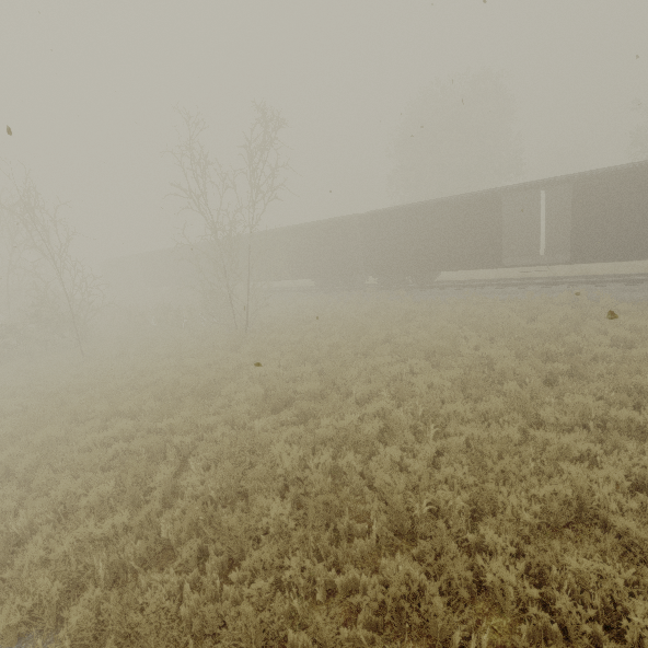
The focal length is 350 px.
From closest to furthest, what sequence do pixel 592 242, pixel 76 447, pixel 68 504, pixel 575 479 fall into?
pixel 575 479, pixel 68 504, pixel 76 447, pixel 592 242

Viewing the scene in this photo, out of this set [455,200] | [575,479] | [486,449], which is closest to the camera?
[575,479]

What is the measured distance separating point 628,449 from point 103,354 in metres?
18.8

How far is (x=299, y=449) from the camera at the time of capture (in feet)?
23.2

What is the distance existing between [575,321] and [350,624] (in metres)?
12.3

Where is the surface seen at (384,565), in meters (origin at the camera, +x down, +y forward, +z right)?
(3.12, 4.48, 0.78)

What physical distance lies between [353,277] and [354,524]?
19.4m

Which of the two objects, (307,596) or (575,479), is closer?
(307,596)

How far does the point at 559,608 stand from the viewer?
380 cm

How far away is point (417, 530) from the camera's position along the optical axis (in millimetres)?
5007

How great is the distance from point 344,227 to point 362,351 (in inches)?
468

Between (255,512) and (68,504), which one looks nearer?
(255,512)

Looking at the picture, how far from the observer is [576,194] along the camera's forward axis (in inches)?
592

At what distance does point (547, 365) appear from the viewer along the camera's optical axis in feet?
30.0

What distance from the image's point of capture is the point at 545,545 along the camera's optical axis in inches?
172

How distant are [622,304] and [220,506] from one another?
1486cm

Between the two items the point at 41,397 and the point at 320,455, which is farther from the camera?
the point at 41,397

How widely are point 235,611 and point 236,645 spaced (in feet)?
1.12

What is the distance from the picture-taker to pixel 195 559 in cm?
512

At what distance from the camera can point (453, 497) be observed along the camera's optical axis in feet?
16.3

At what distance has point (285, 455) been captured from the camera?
21.9 feet

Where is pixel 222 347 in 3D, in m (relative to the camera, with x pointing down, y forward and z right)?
(1.09, 16.10, -4.65)

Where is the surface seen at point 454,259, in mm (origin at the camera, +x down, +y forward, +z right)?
(-3407, 18744, 6991)
